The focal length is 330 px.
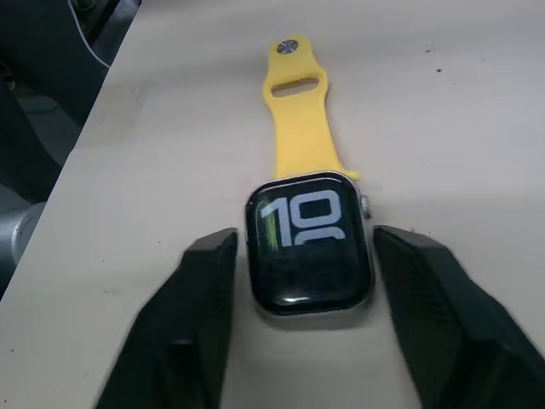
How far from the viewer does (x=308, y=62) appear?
14.2 centimetres

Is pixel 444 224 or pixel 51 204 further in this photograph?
pixel 51 204

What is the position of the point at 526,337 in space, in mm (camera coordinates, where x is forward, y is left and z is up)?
(63, -48, -25)

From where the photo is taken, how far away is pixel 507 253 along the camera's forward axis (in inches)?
3.57

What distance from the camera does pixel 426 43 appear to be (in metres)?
0.141

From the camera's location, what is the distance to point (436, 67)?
0.133m

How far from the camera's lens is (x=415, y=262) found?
0.083m

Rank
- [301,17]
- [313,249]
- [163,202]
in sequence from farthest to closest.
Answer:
[301,17] → [163,202] → [313,249]

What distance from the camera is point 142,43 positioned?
0.185 meters

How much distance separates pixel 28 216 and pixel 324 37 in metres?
0.278

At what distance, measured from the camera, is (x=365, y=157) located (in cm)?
11.7

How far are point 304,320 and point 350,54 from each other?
11.4 centimetres

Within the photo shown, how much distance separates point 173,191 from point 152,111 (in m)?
0.051

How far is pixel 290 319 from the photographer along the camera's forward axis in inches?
3.72

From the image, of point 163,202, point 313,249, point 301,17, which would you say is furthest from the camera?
point 301,17

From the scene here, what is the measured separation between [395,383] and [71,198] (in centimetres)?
13.1

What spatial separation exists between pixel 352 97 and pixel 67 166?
0.123 m

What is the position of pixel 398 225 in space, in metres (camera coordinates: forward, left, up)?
(0.103, -0.039, -0.006)

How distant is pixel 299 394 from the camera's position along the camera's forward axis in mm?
83

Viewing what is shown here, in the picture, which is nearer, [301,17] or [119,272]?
[119,272]

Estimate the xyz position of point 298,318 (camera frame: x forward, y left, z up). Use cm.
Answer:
(9.4, -0.7, -3.1)

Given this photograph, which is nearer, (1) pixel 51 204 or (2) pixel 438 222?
(2) pixel 438 222

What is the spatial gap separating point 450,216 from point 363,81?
0.218 ft
